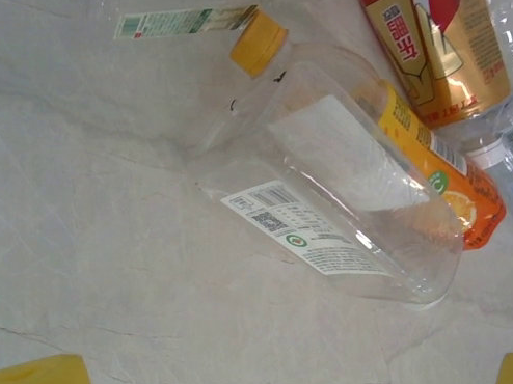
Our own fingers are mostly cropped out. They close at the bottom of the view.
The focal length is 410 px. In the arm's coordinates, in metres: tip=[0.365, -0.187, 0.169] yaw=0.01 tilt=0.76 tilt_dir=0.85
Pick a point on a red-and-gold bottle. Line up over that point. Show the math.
Red-and-gold bottle: pixel (435, 38)
Spot straight below the gripper: (143, 307)
Gap right in the picture ≈ 0.165 m
Gap up in the picture ≈ 0.167 m
Picture right, in the arm's axes = (cos(yaw), sin(yaw)) = (cos(0.01), sin(0.01)) = (1.000, 0.010)
Picture up, in the arm's axes = (-sin(yaw), cos(yaw)) = (-0.010, 1.000)
Move = gap right × picture right + gap up × picture up = 0.165 × (1.000, 0.010) + 0.167 × (-0.010, 1.000) = (0.163, 0.169) m
New position = tip + move = (0.365, -0.187) + (0.163, 0.169) = (0.528, -0.018) m
Length of the move = √(0.163² + 0.169²) = 0.235 m
Already lined up (within 0.02 m)? 0.235 ≥ 0.02, so no
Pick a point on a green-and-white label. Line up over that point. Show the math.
Green-and-white label: pixel (182, 18)
Spot straight below the gripper: (143, 307)
Gap right in the picture ≈ 0.004 m
Gap up in the picture ≈ 0.142 m
Picture right, in the arm's axes = (cos(yaw), sin(yaw)) = (cos(0.01), sin(0.01)) = (1.000, 0.010)
Picture up, in the arm's axes = (-sin(yaw), cos(yaw)) = (-0.010, 1.000)
Move = gap right × picture right + gap up × picture up = 0.004 × (1.000, 0.010) + 0.142 × (-0.010, 1.000) = (0.003, 0.142) m
New position = tip + move = (0.365, -0.187) + (0.003, 0.142) = (0.368, -0.045) m
Length of the move = √(0.003² + 0.142²) = 0.142 m
Already lined up (within 0.02 m)? 0.142 ≥ 0.02, so no
